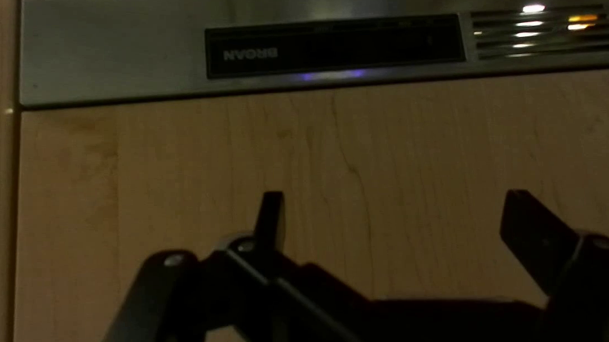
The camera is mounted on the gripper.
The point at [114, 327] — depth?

About 8.6 centimetres

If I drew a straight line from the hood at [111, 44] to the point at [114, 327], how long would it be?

About 18.3 centimetres

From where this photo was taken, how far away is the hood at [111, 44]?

About 22.4 centimetres

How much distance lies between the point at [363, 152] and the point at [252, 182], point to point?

About 6.0 centimetres

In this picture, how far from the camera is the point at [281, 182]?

About 21.3 centimetres

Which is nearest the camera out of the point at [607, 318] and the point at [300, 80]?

The point at [607, 318]

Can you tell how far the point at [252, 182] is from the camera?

About 21.2 centimetres

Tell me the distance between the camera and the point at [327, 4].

About 23.2 centimetres

